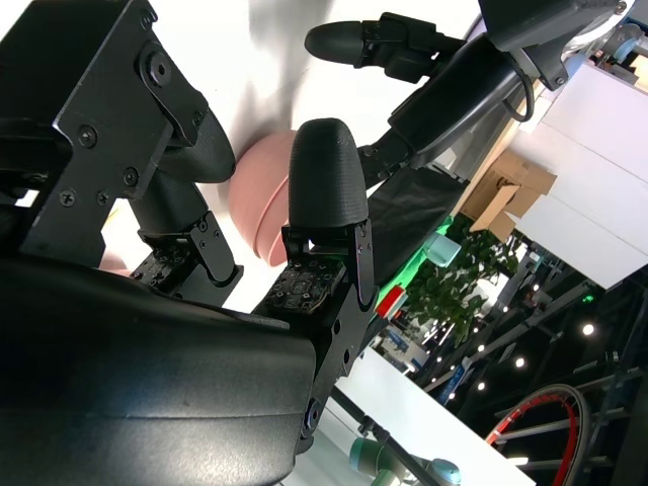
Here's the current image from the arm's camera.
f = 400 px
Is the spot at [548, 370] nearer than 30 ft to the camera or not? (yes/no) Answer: Yes.
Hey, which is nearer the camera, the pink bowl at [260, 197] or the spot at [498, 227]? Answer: pink bowl at [260, 197]
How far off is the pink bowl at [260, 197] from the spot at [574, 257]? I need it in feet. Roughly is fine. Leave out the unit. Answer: 8
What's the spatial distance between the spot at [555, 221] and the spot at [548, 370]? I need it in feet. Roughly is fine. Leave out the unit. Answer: 10
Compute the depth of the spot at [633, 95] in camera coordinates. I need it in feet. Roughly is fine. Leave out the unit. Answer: 6
